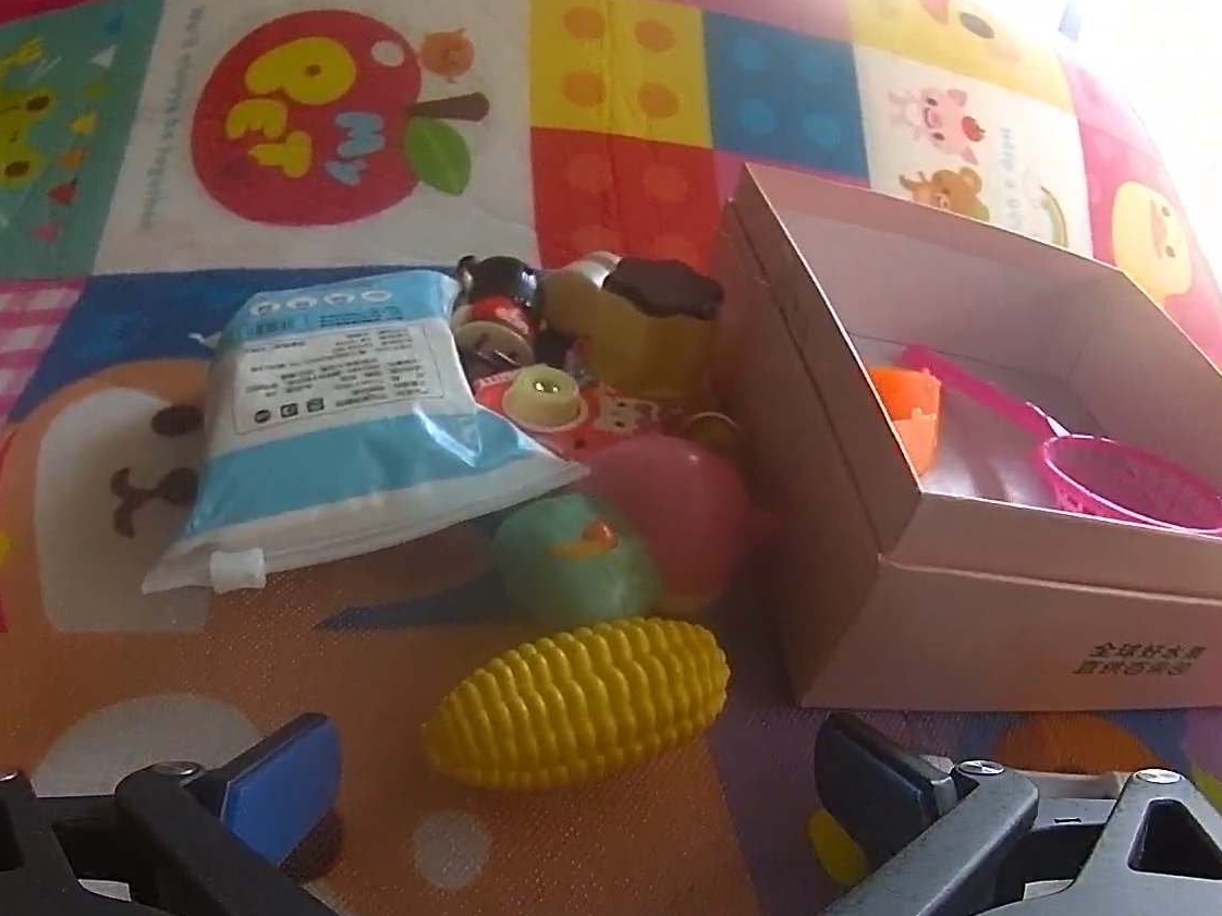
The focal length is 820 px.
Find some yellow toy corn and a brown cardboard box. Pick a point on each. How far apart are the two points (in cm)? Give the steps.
Yellow toy corn: pixel (573, 707), depth ≈ 15.1 cm
Brown cardboard box: pixel (949, 588), depth ≈ 15.9 cm
Offset across the image ≈ 8.2 cm
Depth offset = 15.9 - 15.1 = 0.8 cm
Total distance = √(offset across the image² + depth offset²) = √(8.2² + 0.8²) = 8.2 cm
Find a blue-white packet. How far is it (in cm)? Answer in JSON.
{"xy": [350, 437], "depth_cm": 18.0}
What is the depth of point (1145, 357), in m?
0.292
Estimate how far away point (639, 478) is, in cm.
19.5
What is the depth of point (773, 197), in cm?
29.3
